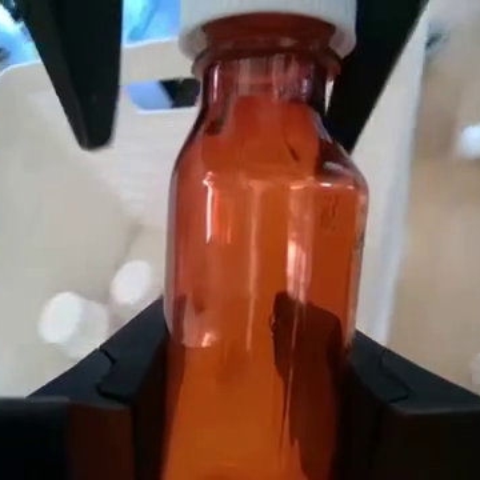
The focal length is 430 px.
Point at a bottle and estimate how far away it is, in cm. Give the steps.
Pixel: (267, 215)
Edges: (169, 235), (362, 245)
Apparent size = √((362 - 169)² + (245 - 235)²) = 193 px
Real size ≈ 3.2 cm
Depth = focal length × real size / apparent size = 430 × 3.2 / 193 = 7.1 cm
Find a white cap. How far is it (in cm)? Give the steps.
Pixel: (74, 322)
Edges: (61, 349), (86, 299)
Apparent size = √((86 - 61)² + (349 - 299)²) = 56 px
Real size ≈ 4.6 cm
Depth = focal length × real size / apparent size = 430 × 4.6 / 56 = 35.3 cm
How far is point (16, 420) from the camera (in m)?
0.04
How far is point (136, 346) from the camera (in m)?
0.08
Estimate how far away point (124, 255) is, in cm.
44.4
